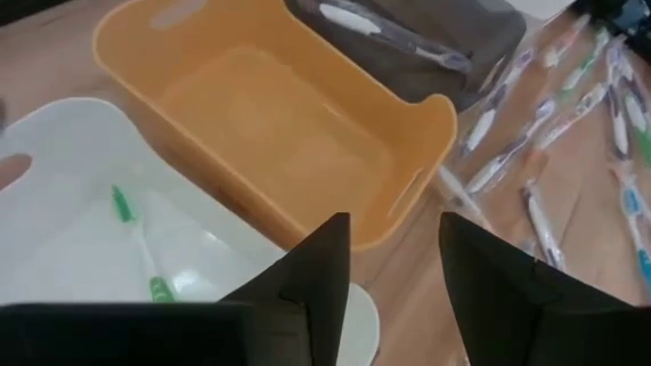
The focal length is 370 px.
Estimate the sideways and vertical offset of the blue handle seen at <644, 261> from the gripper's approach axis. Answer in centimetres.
right: 25.6, then down: 15.3
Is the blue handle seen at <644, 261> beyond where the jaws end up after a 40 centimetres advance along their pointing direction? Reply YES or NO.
NO
